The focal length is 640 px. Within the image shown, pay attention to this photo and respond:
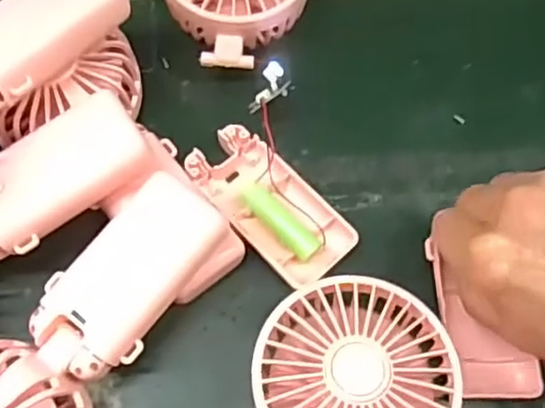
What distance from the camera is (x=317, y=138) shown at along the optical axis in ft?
1.22

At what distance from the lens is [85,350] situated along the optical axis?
0.27m

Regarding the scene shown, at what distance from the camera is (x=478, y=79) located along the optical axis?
1.274 ft

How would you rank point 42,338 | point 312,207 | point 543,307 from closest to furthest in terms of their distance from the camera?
1. point 543,307
2. point 42,338
3. point 312,207

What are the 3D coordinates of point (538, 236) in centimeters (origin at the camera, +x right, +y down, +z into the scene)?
(10.5, 1.3, 25.4)

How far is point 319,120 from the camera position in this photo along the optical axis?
1.239ft

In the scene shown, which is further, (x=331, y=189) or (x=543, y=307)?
(x=331, y=189)

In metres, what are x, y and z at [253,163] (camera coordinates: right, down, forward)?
(-0.011, -0.023, 0.360)

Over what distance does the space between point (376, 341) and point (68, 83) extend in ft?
0.65

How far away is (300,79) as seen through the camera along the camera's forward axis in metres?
0.39

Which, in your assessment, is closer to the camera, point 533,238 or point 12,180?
point 533,238

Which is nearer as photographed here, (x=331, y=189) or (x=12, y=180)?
(x=12, y=180)

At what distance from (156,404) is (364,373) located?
4.21 inches

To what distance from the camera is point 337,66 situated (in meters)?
0.39

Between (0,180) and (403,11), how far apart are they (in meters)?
0.26

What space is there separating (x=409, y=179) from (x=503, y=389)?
119 millimetres

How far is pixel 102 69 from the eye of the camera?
0.33m

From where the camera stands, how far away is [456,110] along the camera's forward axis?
0.38m

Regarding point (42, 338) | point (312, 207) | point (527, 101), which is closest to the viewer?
point (42, 338)

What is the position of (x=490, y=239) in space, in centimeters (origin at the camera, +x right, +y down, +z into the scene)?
(8.8, 1.4, 25.9)

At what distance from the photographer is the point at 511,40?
40.0 centimetres

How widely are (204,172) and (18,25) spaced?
11.5cm

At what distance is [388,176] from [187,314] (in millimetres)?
135
